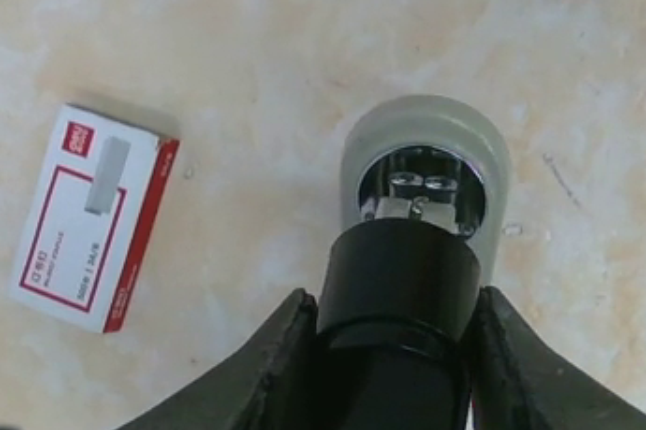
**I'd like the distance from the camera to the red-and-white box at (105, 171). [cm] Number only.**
24

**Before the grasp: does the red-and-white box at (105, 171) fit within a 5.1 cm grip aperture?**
yep

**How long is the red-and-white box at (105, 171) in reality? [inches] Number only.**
3

